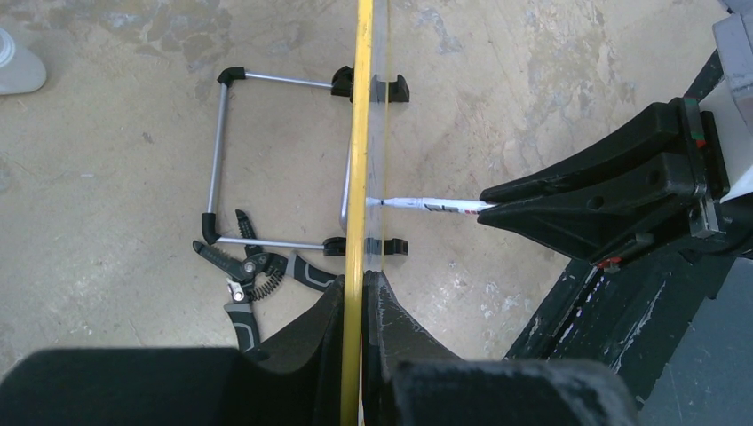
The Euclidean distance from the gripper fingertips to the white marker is 0.14 meters.
